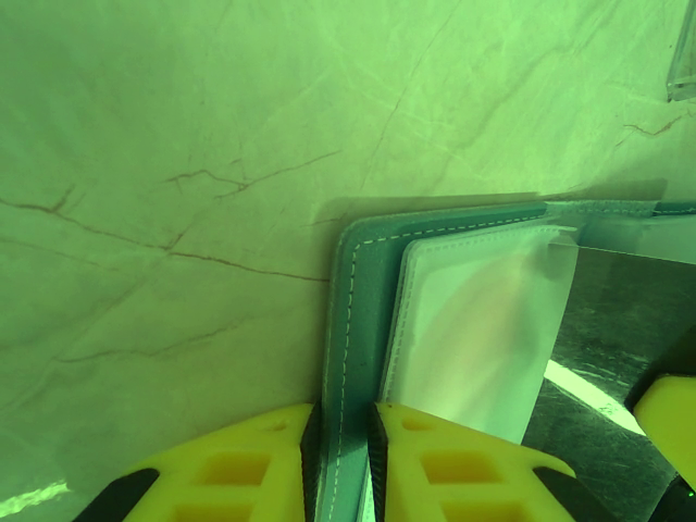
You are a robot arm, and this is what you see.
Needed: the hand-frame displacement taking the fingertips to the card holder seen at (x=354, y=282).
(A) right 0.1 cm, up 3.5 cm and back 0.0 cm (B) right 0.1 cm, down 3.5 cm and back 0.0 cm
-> A
